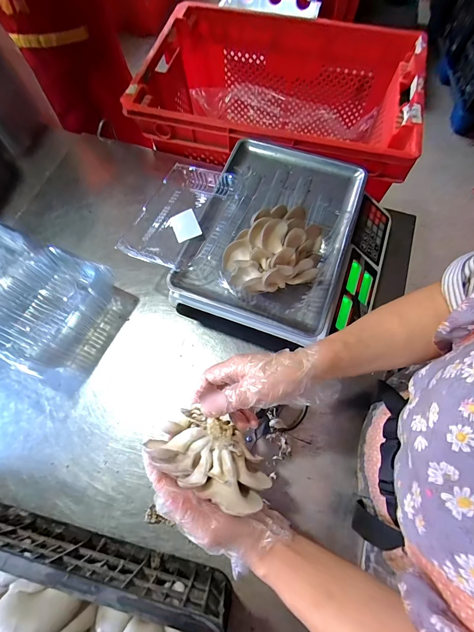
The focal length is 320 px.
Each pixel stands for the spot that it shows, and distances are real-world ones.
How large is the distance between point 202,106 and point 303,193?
0.547 metres

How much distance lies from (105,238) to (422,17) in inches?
93.66

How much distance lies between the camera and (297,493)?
0.468 metres

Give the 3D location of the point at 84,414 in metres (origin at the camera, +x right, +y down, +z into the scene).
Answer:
(-0.247, 0.159, 0.509)

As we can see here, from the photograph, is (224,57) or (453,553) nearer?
(453,553)

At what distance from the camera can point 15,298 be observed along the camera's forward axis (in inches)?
20.65

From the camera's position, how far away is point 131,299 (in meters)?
0.584

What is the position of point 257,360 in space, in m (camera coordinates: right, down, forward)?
(0.021, 0.047, 0.333)

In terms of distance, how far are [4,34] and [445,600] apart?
1045 mm

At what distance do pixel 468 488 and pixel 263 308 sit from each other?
1.002ft

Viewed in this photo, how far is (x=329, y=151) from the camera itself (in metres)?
0.613

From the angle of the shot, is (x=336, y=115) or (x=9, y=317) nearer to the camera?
(x=9, y=317)

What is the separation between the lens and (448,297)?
33.5 cm

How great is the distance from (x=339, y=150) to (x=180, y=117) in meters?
0.320

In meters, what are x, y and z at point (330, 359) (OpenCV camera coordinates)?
(0.096, 0.044, 0.325)

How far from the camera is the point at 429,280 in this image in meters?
1.418

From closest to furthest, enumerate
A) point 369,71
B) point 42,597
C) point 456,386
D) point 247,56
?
point 456,386, point 42,597, point 369,71, point 247,56

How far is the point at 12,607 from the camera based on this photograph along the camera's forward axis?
0.323 meters

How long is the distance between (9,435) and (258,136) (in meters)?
0.689

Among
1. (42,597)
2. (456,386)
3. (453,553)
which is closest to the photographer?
(453,553)

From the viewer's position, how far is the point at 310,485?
0.471 m

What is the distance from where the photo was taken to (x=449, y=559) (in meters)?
0.204

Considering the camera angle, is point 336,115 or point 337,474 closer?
point 337,474
